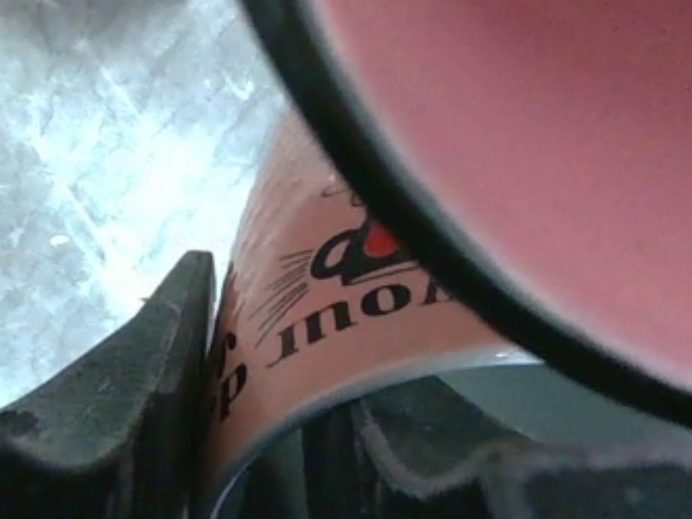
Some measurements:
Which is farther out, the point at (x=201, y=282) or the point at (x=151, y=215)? the point at (x=151, y=215)
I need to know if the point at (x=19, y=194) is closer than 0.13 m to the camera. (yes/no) no
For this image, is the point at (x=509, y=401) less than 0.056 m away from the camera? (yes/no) no
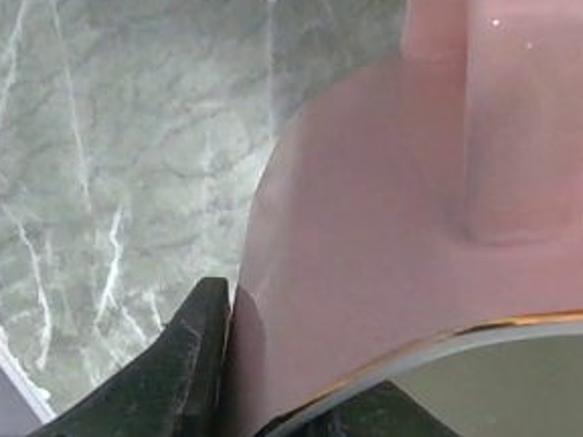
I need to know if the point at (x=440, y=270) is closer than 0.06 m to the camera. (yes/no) no
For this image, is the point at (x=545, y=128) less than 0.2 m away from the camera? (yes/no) yes
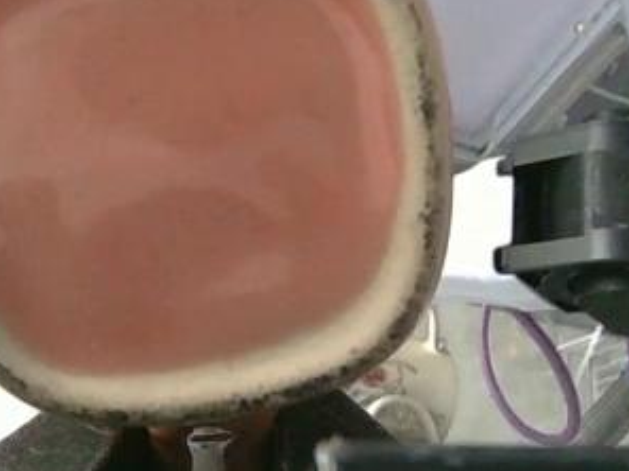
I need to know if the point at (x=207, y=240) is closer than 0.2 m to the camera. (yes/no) yes
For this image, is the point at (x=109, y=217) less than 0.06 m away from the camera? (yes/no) no
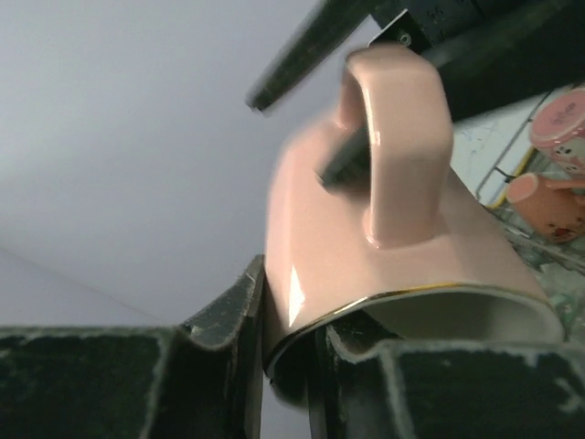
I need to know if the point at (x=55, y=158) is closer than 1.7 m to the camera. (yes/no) yes
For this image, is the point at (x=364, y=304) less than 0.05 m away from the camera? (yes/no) no
